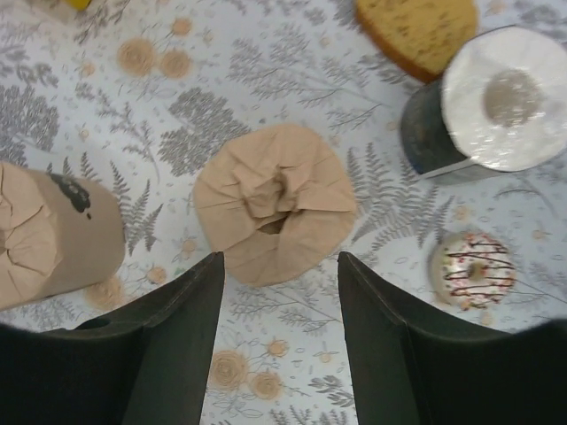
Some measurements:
Which way must the camera pan, left or right, for the sprinkled doughnut to leave the frame without ever passing the middle?
A) left
B) right
Answer:
A) left
If a curtain were drawn across the photo starting from the left edge, would the sprinkled doughnut be hidden before the centre is?
A) yes
B) no
Answer:
B) no
